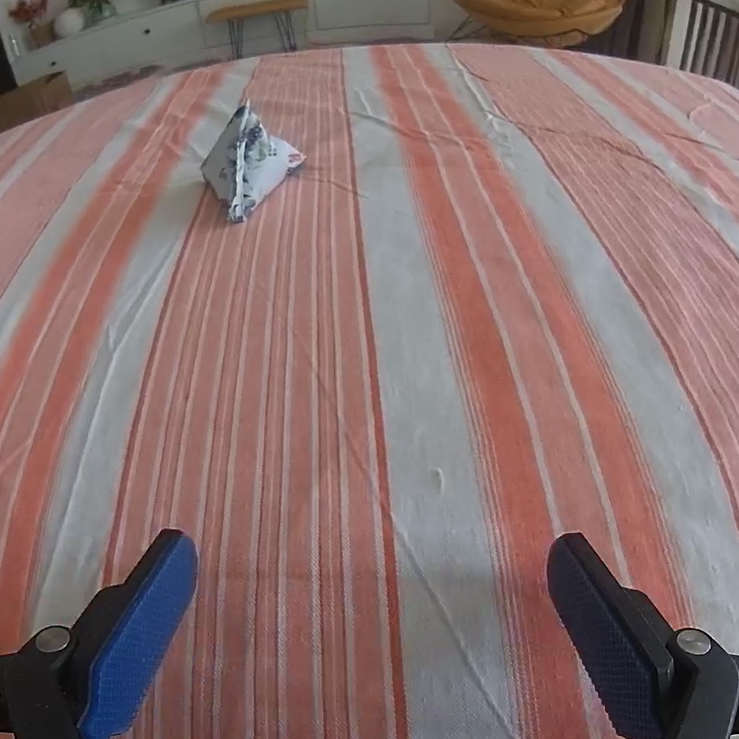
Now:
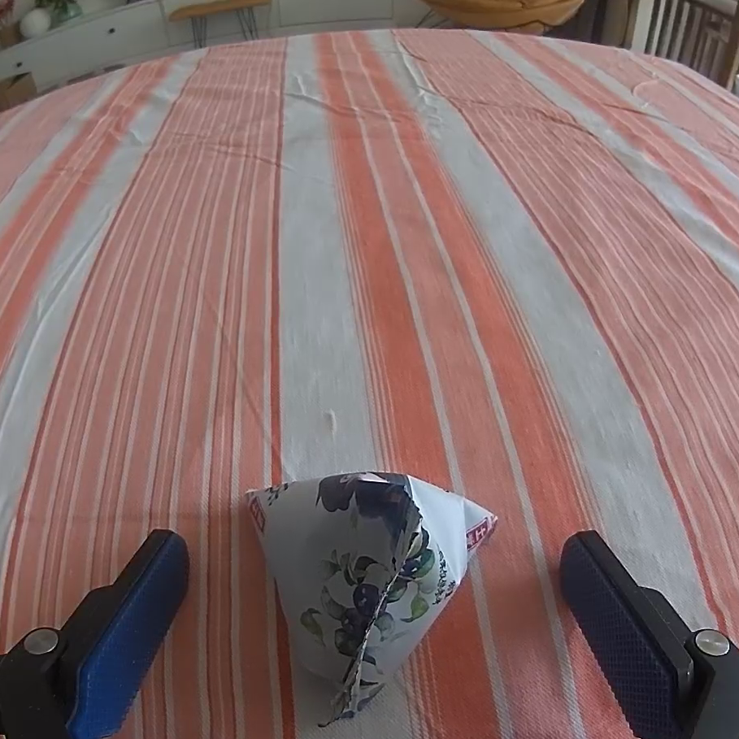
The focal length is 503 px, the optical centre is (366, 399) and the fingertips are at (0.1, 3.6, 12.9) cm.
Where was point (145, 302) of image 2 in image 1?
[231, 336]
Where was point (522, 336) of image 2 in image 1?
[612, 389]
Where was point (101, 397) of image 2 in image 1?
[191, 438]
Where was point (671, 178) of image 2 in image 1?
[735, 217]
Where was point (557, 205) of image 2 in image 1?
[633, 246]
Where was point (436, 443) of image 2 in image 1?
[540, 501]
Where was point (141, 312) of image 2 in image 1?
[227, 347]
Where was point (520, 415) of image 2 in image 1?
[615, 473]
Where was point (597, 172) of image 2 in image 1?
[668, 211]
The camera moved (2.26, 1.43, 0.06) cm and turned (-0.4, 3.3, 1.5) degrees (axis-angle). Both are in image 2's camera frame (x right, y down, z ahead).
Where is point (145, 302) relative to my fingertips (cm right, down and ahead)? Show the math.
Same point in image 1: (231, 336)
Lens distortion: too large to triangulate
Depth: about 17.2 cm
Right of the camera: about -8.2 cm
Down from the camera: about -3.6 cm
From the fingertips = (right, down, depth) - fingertips = (-8.2, -3.6, 17.2) - (0.1, 3.6, 12.9) = (-8.3, -7.2, 4.3) cm
Between the fingers? no
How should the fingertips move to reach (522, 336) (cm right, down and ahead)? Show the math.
Same point in image 1: (612, 389)
Lens distortion: too large to triangulate
Depth: about 15.7 cm
Right of the camera: about 5.1 cm
Down from the camera: about -2.1 cm
From the fingertips = (right, down, depth) - fingertips = (5.1, -2.1, 15.7) - (0.1, 3.6, 12.9) = (5.0, -5.7, 2.8) cm
Between the fingers? no
